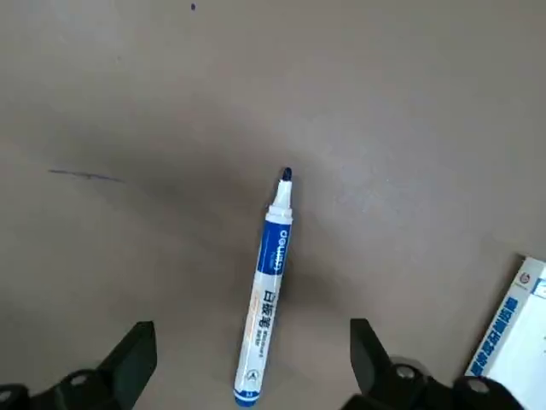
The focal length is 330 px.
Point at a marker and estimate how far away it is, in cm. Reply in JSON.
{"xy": [265, 311], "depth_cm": 18.2}
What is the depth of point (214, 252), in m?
0.19
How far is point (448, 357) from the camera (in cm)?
19.2
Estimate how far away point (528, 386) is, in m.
0.18
